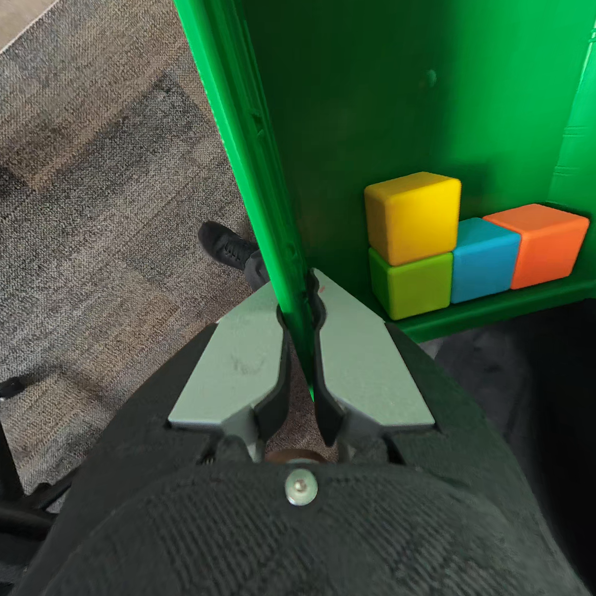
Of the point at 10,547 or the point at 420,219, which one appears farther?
the point at 10,547

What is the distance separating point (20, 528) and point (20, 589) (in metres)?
0.862

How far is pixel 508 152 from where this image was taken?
16.8 cm

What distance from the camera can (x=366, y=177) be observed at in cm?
16.2

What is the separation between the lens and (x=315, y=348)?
8.5cm

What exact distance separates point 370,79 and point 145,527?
190 mm

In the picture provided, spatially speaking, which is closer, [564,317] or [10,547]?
[564,317]

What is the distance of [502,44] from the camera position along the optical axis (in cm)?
14.2

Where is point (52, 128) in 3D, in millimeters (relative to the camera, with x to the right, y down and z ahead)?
(-684, -472, 769)

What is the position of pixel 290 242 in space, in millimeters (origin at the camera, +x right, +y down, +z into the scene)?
(-3, -24, 120)

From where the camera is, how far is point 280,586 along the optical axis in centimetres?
3.9

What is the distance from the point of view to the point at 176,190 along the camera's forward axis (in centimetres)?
87.5

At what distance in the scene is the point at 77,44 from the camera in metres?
0.747

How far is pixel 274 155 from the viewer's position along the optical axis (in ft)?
0.413

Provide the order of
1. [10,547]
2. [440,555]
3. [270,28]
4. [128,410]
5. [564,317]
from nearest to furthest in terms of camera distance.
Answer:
[440,555]
[128,410]
[270,28]
[564,317]
[10,547]

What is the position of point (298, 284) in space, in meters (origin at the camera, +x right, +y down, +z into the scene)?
(0.000, -0.006, 0.117)

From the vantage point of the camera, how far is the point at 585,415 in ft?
0.638

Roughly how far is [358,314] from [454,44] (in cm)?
15.5

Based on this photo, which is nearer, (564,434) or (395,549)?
(395,549)

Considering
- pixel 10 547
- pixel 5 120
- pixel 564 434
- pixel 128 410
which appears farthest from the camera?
pixel 5 120

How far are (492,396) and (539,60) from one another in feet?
0.808

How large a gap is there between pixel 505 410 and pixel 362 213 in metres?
0.219

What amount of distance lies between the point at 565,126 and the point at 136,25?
42.77 inches
